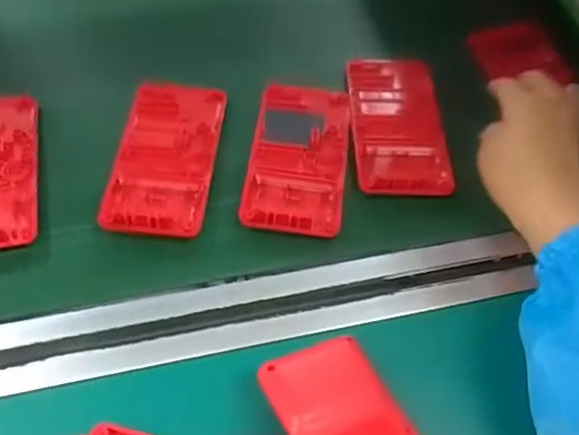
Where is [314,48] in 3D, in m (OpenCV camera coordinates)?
(0.021, -0.140, 0.504)

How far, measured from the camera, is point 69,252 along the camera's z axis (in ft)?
1.200

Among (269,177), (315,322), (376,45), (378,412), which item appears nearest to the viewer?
(378,412)

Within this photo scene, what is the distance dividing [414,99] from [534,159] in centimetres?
10.8

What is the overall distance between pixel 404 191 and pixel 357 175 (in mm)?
32

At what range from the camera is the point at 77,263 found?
1.199 feet

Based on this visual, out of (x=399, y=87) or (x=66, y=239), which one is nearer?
(x=66, y=239)

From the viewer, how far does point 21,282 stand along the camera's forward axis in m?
0.360

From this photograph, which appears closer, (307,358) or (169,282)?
(307,358)

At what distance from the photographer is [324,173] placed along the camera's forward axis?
39.2 cm

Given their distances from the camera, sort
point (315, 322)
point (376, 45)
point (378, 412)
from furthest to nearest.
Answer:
point (376, 45) > point (315, 322) > point (378, 412)

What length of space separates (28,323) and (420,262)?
0.230 metres

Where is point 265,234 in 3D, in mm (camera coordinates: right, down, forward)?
(-15, 11, 374)

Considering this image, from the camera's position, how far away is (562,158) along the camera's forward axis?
355 millimetres

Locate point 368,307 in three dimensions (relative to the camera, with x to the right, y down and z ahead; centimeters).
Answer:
(4.6, 5.3, 35.4)

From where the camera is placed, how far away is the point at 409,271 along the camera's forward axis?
368mm

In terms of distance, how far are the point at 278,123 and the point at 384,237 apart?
10.7 centimetres

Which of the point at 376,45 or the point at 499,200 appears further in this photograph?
the point at 376,45

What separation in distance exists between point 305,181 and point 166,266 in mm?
102

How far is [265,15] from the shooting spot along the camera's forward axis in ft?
1.740

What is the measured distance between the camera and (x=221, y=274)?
0.360 m

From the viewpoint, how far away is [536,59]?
0.466 metres

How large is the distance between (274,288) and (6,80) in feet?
0.904
